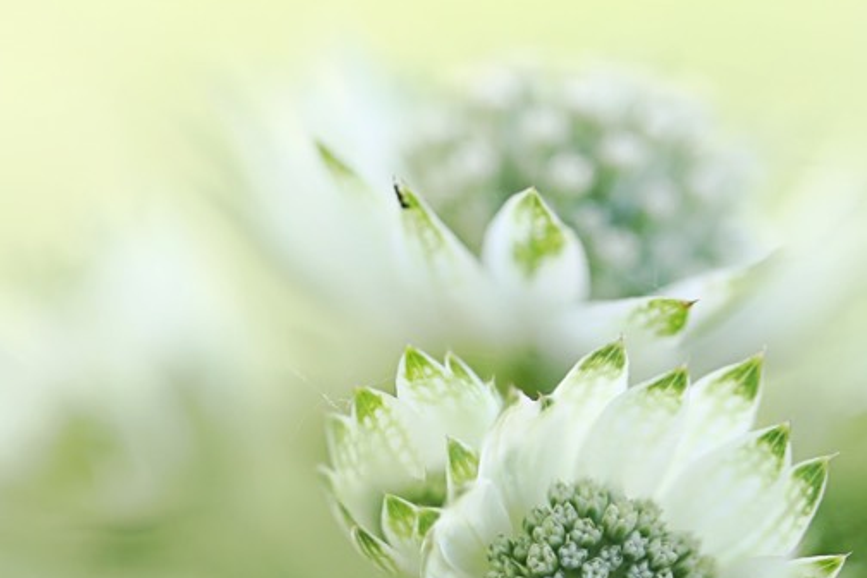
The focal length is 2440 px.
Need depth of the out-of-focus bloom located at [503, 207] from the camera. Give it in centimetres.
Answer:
10.0
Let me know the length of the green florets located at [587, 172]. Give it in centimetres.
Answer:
1.4
